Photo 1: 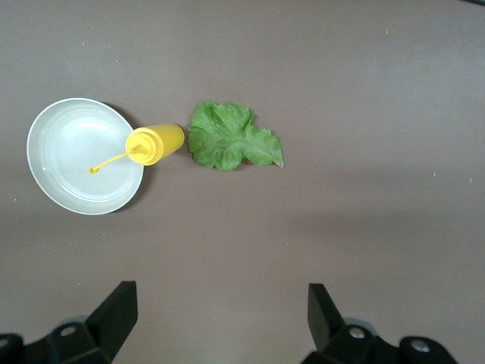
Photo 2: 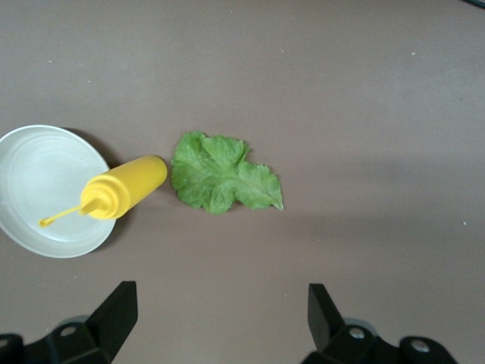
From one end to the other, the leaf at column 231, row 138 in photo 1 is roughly 148 mm.
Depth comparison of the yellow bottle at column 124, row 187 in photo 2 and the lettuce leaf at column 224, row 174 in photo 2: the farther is the lettuce leaf.
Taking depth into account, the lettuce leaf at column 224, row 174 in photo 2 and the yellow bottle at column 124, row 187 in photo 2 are 151 mm apart.
